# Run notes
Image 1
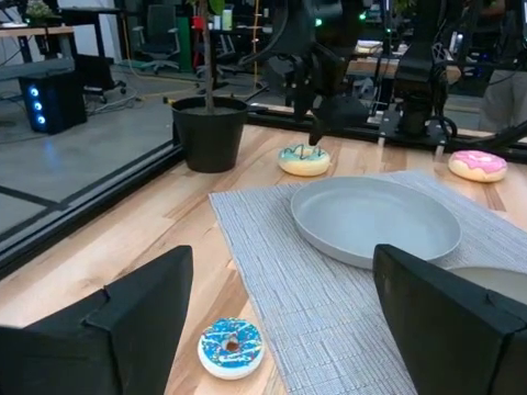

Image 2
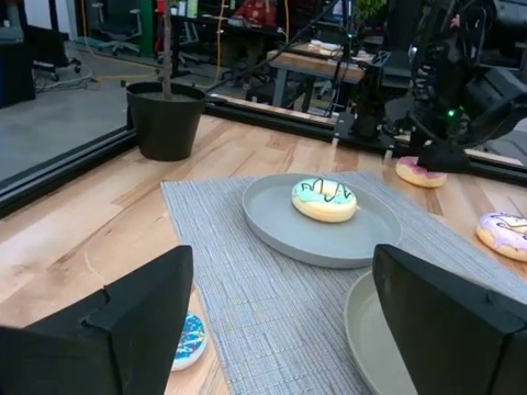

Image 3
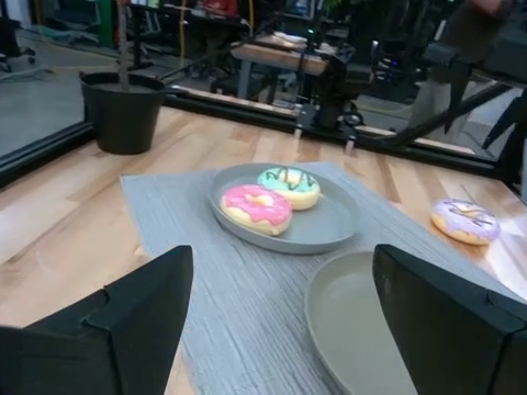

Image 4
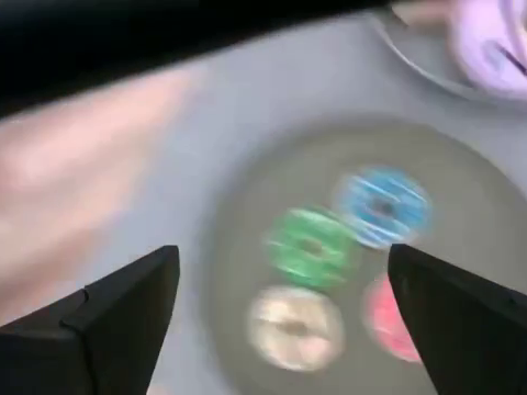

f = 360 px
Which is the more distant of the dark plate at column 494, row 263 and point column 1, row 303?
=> Point column 1, row 303 lies farther out.
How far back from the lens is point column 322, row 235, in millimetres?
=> The camera is 213 millimeters from point column 322, row 235.
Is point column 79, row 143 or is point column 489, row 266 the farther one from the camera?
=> Point column 79, row 143 lies farther out.
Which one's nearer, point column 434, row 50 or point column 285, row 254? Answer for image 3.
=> Point column 285, row 254 sits closer.
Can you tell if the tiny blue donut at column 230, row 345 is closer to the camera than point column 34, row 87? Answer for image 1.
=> Yes
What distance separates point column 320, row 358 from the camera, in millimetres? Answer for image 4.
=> 210 millimeters from the camera.
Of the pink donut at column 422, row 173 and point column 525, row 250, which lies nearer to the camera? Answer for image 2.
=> I'd say point column 525, row 250.
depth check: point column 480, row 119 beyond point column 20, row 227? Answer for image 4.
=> No
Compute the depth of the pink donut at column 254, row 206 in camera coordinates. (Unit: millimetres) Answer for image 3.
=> 391 millimeters.
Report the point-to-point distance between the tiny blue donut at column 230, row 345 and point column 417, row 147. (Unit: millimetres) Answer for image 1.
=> That's roughly 579 millimeters.
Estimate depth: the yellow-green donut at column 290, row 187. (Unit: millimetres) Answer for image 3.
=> I'd say 451 millimeters.
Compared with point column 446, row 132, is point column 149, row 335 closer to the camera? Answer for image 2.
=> Yes
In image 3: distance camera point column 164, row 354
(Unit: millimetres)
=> It's about 82 millimeters away.
